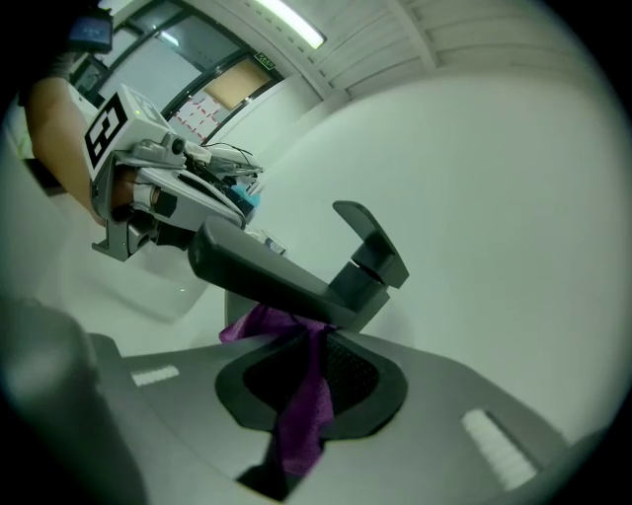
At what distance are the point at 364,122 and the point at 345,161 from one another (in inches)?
15.00

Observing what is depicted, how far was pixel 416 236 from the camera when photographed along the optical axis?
18.1 centimetres

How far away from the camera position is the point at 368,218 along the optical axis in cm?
8.9

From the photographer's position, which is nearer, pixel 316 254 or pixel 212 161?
pixel 316 254

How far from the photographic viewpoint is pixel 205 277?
0.046 meters

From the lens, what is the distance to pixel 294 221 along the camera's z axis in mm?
431

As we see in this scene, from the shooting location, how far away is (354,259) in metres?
0.135

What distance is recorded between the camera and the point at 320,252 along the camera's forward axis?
286 millimetres

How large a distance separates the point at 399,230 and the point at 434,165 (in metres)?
0.164

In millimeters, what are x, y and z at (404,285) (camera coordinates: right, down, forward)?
(104, 40, 161)

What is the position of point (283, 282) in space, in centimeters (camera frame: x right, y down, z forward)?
(-1.5, 1.4, 6.4)

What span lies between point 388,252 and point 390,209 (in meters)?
0.155

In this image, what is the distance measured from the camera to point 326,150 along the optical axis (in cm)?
64.7

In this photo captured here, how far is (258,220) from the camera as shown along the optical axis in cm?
68.5

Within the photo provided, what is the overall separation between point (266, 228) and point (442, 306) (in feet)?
1.837

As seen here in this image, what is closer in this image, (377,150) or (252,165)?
(377,150)

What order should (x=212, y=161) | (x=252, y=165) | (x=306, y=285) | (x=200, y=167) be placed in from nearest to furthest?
(x=306, y=285) < (x=200, y=167) < (x=212, y=161) < (x=252, y=165)
